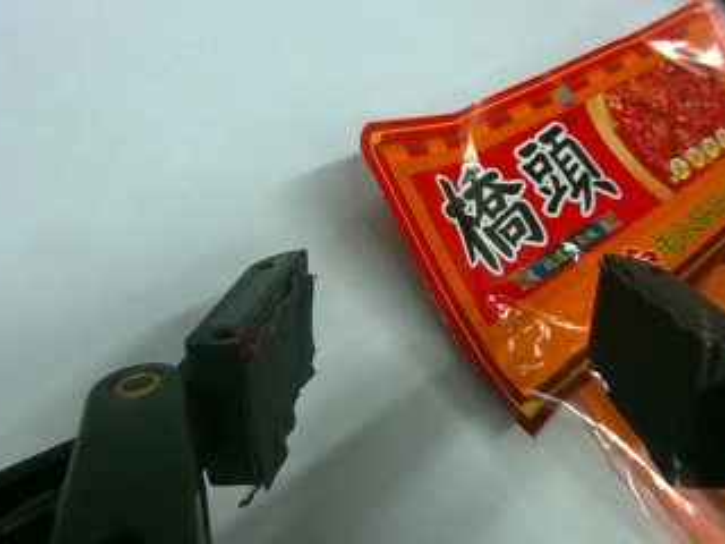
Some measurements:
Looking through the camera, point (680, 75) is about 18.3 cm away.
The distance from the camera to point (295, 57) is 17.1 cm.
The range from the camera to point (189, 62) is 16.1 cm.
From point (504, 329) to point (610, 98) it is 10.5 cm.
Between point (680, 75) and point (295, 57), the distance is 14.9 cm.
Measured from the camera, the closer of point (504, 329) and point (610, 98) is point (504, 329).
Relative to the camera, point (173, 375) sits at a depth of 6.9 cm.
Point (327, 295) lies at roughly 13.1 cm from the camera.
